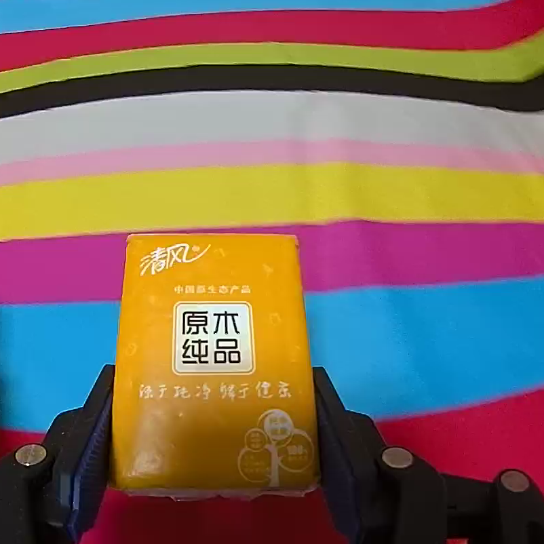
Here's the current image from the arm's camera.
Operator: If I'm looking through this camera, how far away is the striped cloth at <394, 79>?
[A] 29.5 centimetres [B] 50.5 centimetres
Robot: A
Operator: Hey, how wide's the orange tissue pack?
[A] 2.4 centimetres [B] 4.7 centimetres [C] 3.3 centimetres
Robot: B
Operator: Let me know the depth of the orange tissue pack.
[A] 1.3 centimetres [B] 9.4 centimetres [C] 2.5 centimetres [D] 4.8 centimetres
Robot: B
